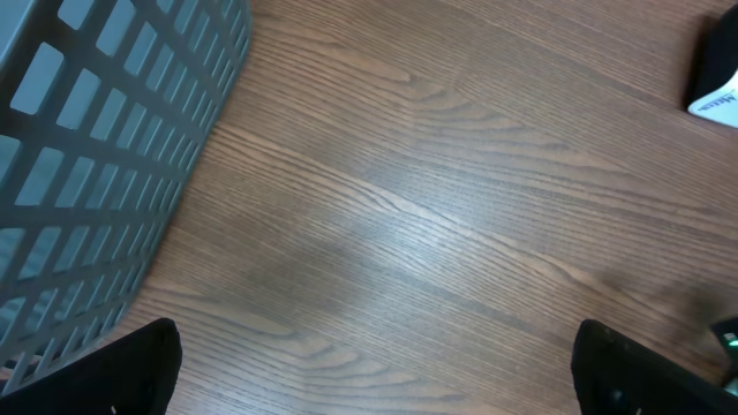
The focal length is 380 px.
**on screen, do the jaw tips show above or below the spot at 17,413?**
Above.

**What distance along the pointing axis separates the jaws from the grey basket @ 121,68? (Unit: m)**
0.118 m.

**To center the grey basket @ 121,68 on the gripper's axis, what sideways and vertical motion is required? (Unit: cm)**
11.9 cm to the left; 5.4 cm up.

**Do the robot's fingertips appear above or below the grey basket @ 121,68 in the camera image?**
Below.

